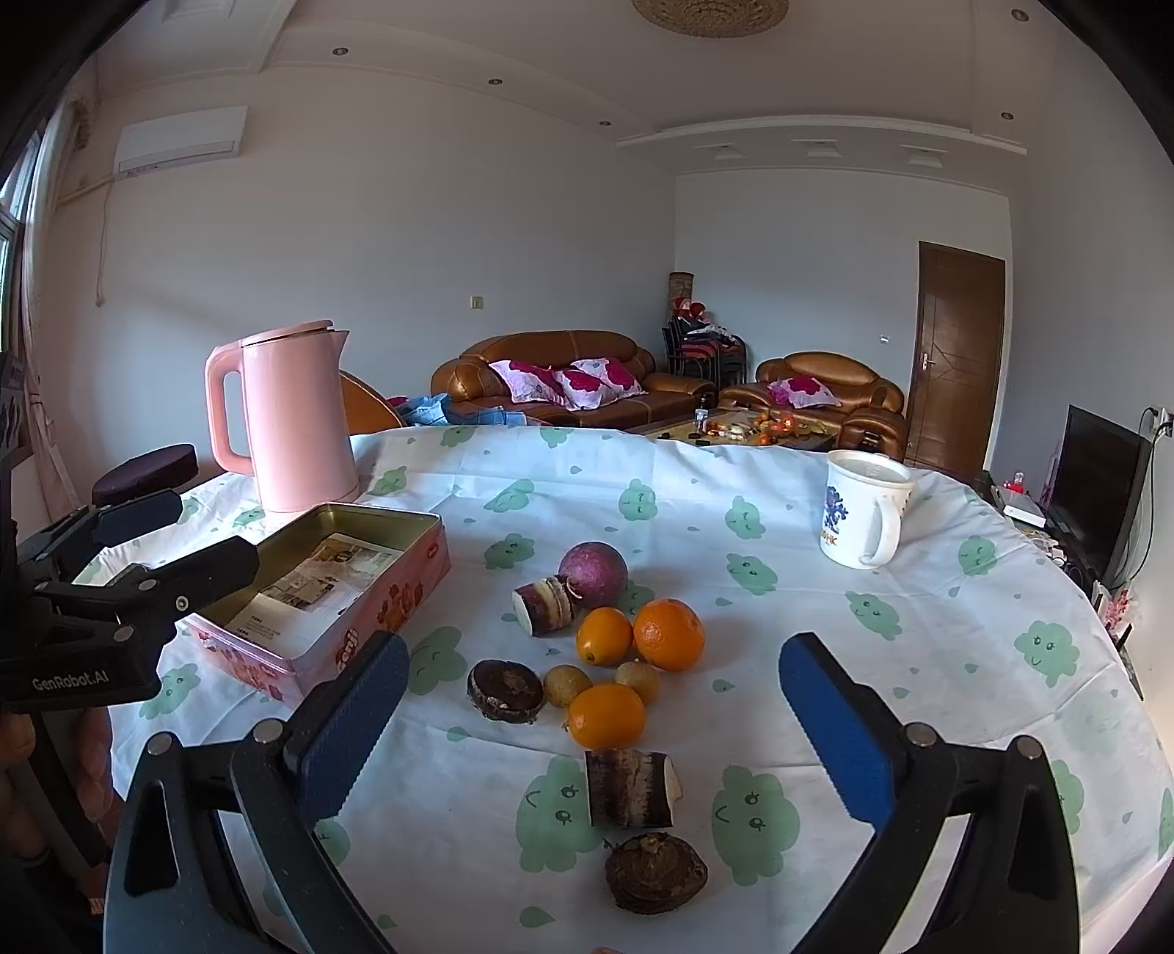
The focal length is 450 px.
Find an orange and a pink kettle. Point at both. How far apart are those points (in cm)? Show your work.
Orange: at (670, 634), depth: about 26.1 cm
Pink kettle: at (295, 419), depth: about 42.8 cm
Difference in the image plane: about 42.5 cm
Depth difference = 42.8 - 26.1 = 16.7 cm
Total distance = sqrt(difference in the image plane^2 + depth difference^2) = sqrt(42.5^2 + 16.7^2) = 45.7 cm
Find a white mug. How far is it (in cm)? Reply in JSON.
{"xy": [870, 488], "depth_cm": 35.0}
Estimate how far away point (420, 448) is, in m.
0.576
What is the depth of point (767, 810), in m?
0.174
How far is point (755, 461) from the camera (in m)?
0.516
